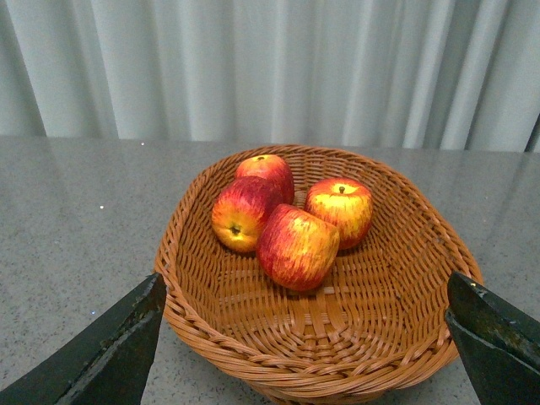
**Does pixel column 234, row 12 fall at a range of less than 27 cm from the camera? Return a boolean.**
false

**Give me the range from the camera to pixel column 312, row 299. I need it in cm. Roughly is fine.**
28

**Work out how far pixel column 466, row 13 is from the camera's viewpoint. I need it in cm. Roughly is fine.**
56

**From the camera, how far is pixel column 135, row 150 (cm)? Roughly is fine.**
63

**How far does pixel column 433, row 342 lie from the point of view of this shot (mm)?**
180

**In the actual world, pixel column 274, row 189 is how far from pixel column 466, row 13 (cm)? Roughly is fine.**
50

